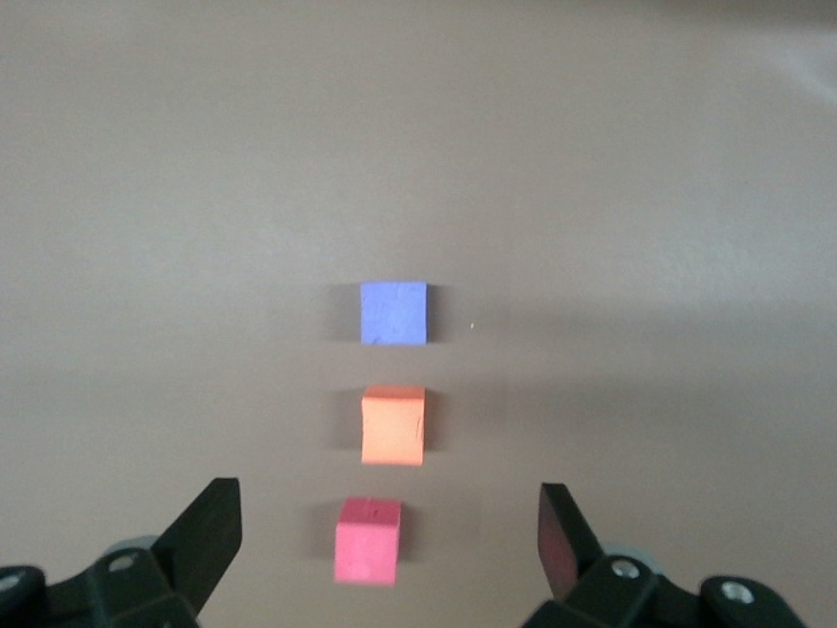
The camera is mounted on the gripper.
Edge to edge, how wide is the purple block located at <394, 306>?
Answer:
6.0 centimeters
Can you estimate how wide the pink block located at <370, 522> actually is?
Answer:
6.0 centimeters
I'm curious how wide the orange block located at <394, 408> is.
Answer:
5.7 centimeters
